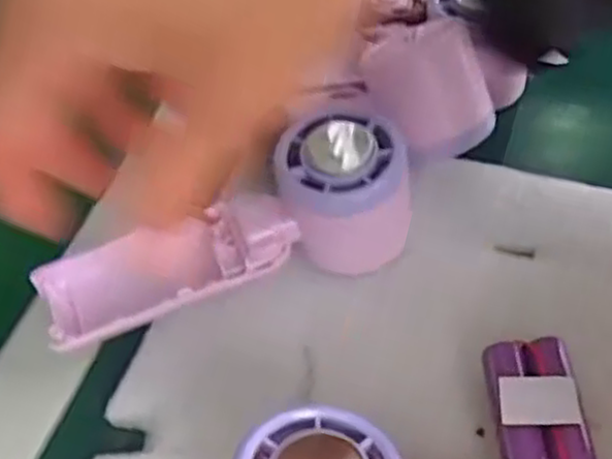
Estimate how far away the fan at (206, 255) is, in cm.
32.6
